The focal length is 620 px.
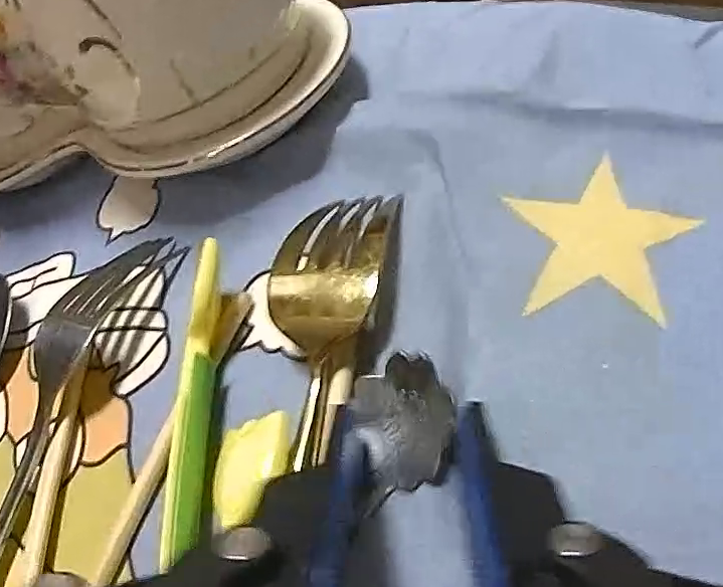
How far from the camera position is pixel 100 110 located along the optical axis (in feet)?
0.55

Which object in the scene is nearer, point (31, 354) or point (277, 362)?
point (277, 362)

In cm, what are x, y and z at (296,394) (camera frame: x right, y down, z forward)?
(-1.6, 2.4, 14.6)

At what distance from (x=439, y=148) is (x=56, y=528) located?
0.15 metres

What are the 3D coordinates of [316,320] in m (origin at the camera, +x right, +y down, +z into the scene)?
(-0.010, 0.006, 0.140)

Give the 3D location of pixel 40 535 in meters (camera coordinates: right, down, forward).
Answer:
(-0.083, 0.062, 0.135)

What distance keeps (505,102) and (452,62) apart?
2.9 cm

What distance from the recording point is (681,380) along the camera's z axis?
0.389 feet

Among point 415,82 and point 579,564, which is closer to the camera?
point 579,564

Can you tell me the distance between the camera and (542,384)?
12.9 cm

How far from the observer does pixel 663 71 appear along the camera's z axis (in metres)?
0.17

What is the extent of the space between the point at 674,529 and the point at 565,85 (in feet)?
0.43

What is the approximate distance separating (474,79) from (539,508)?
139 millimetres

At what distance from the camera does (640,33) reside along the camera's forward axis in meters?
0.18

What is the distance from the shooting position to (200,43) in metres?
0.15

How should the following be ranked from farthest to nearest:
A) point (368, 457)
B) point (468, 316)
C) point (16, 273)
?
1. point (16, 273)
2. point (468, 316)
3. point (368, 457)

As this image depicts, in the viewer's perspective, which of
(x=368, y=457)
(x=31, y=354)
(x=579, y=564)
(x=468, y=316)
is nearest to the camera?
(x=579, y=564)

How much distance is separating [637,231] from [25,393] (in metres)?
0.18

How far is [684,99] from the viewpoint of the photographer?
0.528 ft

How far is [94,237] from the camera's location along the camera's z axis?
202 mm

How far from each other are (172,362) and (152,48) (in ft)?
0.27

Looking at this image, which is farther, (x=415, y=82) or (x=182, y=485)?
(x=415, y=82)

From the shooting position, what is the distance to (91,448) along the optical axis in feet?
0.50
